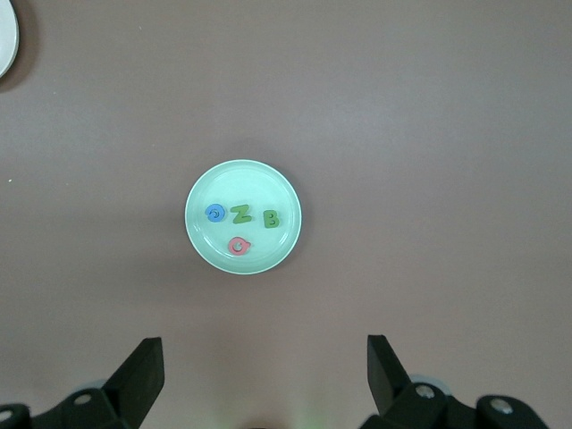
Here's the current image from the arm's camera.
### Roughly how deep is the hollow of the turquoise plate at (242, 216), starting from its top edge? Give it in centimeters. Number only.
2.2

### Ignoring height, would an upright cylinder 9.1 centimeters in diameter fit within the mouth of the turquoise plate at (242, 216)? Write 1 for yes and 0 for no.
1

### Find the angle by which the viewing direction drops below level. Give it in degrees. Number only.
81

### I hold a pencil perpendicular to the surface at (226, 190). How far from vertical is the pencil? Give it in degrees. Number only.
2

